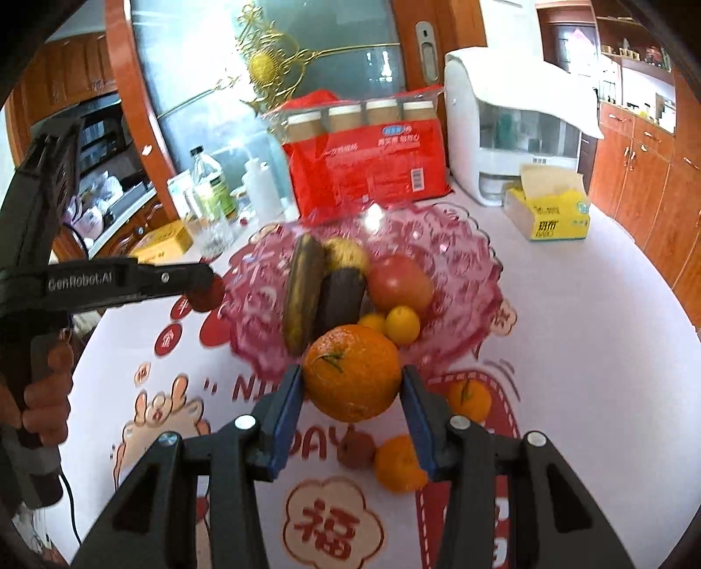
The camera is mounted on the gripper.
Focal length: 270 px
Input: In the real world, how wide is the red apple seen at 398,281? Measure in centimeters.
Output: 6 centimeters
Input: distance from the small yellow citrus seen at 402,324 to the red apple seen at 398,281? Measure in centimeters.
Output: 4 centimeters
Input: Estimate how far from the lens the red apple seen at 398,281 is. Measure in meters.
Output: 0.24 meters
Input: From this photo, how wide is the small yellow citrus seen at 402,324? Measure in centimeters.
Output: 3 centimeters
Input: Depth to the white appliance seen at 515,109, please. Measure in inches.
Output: 11 inches
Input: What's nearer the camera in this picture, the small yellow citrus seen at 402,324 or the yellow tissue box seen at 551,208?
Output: the small yellow citrus
